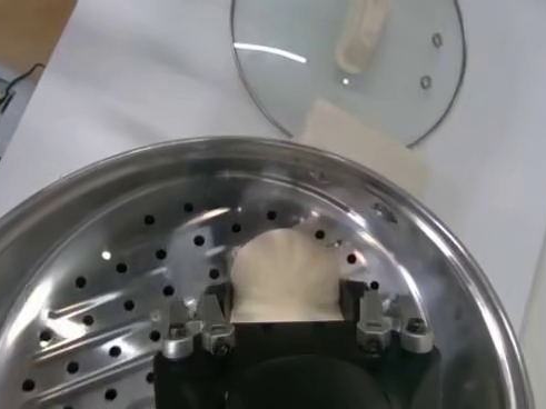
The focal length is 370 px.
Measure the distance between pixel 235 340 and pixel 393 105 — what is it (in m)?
0.361

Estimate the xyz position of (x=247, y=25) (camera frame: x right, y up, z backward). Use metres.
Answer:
(-0.028, 0.199, -0.408)

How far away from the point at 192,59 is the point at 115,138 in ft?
0.384

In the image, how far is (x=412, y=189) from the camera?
418 mm

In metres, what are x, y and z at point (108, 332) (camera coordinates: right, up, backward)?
(-0.111, -0.087, -0.246)

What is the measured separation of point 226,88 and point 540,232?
0.415 meters

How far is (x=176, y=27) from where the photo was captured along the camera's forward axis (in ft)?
1.294

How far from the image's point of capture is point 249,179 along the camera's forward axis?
0.257 metres

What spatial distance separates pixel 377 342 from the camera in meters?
0.150

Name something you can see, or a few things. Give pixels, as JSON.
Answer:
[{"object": "baozi", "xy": [286, 272]}]

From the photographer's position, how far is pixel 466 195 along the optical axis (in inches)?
16.98

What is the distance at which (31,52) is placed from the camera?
1027 mm

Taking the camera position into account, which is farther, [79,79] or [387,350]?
[79,79]

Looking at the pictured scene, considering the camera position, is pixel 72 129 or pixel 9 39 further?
pixel 9 39

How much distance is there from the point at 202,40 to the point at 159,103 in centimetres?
8.5

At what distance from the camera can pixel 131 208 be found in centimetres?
24.7

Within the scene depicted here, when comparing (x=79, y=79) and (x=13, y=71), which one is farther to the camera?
(x=13, y=71)

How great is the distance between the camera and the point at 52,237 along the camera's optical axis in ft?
0.777
